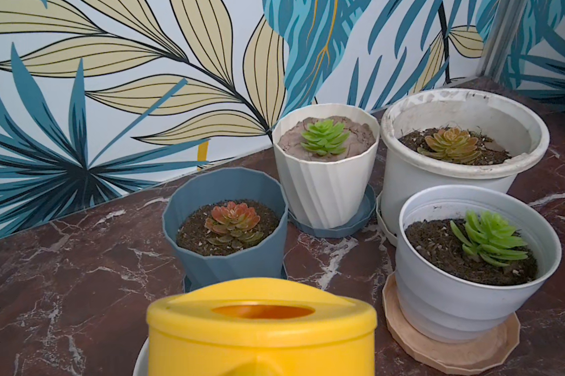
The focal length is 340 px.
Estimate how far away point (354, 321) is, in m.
0.116
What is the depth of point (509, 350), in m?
0.336
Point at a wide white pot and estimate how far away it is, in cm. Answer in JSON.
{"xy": [450, 307], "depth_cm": 30.3}
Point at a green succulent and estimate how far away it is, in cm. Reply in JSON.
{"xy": [323, 134], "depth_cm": 42.9}
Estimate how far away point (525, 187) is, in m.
0.508
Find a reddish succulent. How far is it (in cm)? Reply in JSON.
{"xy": [233, 220], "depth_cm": 37.0}
